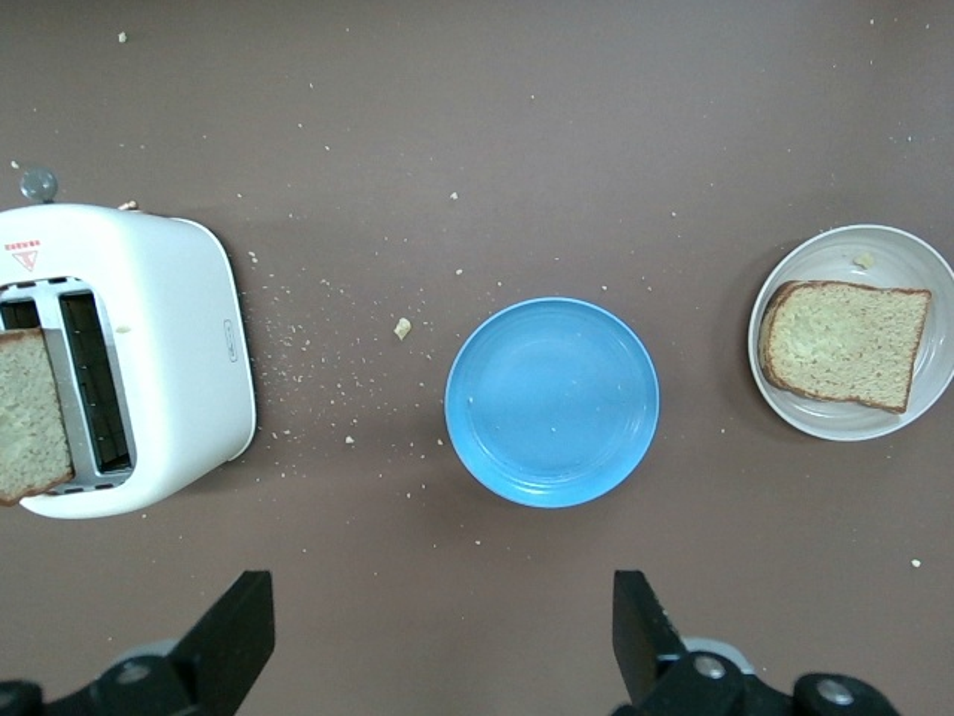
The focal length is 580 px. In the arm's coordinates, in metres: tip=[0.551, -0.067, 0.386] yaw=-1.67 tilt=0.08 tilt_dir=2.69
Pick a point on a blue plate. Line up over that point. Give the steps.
Blue plate: pixel (552, 402)
Going straight down, the gripper lands at: (482, 365)
Gap right in the picture ≈ 0.065 m
Gap up in the picture ≈ -0.037 m
Picture right, in the arm's axes = (cos(yaw), sin(yaw)) = (cos(-1.67), sin(-1.67)) = (-0.099, -0.995)
Picture up, in the arm's axes = (-sin(yaw), cos(yaw)) = (0.995, -0.099)
Move = gap right × picture right + gap up × picture up = 0.065 × (-0.099, -0.995) + (-0.037) × (0.995, -0.099) = (-0.043, -0.061) m
New position = tip + move = (0.551, -0.067) + (-0.043, -0.061) = (0.508, -0.128) m
Length of the move = √((-0.043)² + (-0.061)²) = 0.075 m
Lined up already (within 0.02 m)? 0.075 ≥ 0.02, so no
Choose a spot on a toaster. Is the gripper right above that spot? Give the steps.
Toaster: pixel (130, 297)
Going straight down, the gripper lands at: (482, 365)
Gap right in the picture ≈ -0.234 m
Gap up in the picture ≈ 0.074 m
Picture right, in the arm's axes = (cos(yaw), sin(yaw)) = (cos(-1.67), sin(-1.67)) = (-0.099, -0.995)
Picture up, in the arm's axes = (-sin(yaw), cos(yaw)) = (0.995, -0.099)
Move = gap right × picture right + gap up × picture up = -0.234 × (-0.099, -0.995) + 0.074 × (0.995, -0.099) = (0.097, 0.226) m
New position = tip + move = (0.551, -0.067) + (0.097, 0.226) = (0.648, 0.159) m
Length of the move = √(0.097² + 0.226²) = 0.246 m
Lined up (within 0.02 m)? 0.246 ≥ 0.02, so no
